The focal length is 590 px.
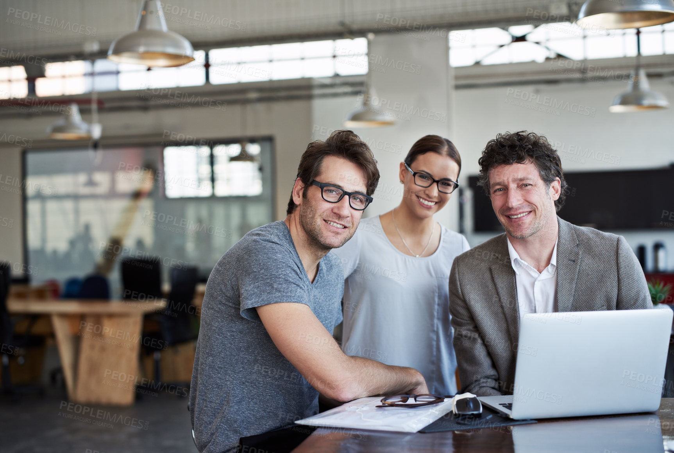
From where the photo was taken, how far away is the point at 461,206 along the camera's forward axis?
901 centimetres

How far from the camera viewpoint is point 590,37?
9328 mm

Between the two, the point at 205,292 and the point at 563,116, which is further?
the point at 563,116

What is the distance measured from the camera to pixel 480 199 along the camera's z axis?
940 cm

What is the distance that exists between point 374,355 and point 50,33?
9.90 metres

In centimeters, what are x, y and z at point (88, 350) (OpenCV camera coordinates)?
(-237, 118, 561)

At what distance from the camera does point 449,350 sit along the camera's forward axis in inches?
95.5

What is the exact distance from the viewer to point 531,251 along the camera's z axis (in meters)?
2.05

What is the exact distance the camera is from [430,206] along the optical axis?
7.80 feet

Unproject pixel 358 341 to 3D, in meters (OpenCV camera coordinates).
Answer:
(0.09, 0.47, 2.43)

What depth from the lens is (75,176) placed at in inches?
432

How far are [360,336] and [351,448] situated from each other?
106 cm

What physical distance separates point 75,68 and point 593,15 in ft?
33.9

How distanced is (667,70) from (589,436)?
9.13 meters

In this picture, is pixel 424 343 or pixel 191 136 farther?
pixel 191 136

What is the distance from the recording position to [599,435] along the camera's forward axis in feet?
4.67

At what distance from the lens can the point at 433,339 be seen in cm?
238

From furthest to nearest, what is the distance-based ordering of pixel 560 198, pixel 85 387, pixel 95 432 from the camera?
1. pixel 85 387
2. pixel 95 432
3. pixel 560 198

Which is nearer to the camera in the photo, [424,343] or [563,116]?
[424,343]

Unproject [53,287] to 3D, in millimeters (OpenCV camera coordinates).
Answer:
(-4853, 1044, 10117)

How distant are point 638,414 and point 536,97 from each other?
876 centimetres

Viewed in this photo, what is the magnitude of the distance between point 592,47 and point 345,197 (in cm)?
893

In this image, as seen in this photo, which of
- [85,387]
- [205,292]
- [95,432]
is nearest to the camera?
[205,292]
